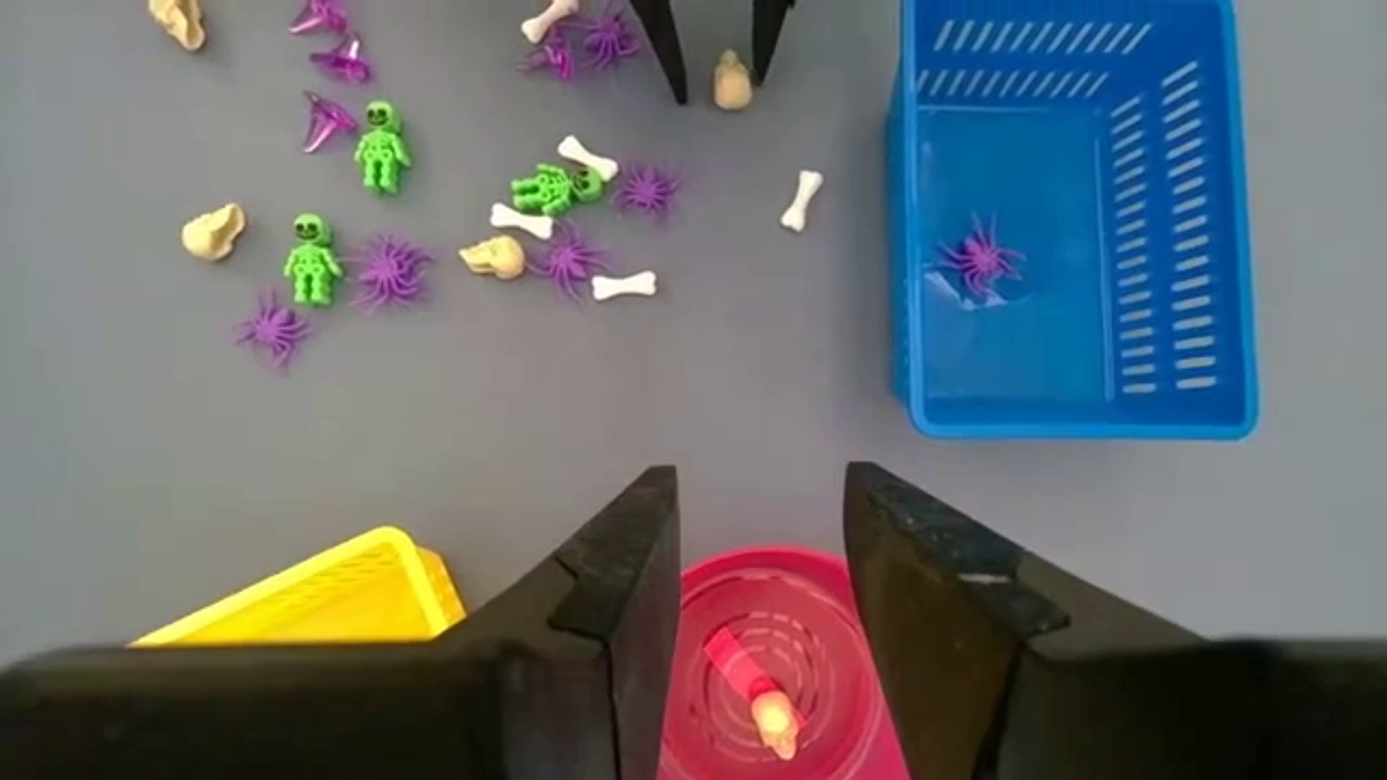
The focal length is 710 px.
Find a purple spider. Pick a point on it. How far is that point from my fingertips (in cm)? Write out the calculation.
Where the fingertips would meet: pixel (759, 507), depth ≈ 10.9 cm
Purple spider: pixel (271, 332), depth ≈ 27.5 cm
Forward = object depth − fingertip depth = 27.5 − 10.9 = 16.6 cm
Right of the fingertips ≈ -17.4 cm
Down from the fingertips ≈ -4.0 cm
Total distance = √(forward² + right² + down²) = √(16.6² + (-17.4)² + (-4.0)²) = 24.4 cm
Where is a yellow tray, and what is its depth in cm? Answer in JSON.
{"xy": [369, 592], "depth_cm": 26.8}
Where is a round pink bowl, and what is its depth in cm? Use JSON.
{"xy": [768, 592], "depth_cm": 27.0}
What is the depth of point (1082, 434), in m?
0.223
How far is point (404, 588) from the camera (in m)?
0.269
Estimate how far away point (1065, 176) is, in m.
0.287
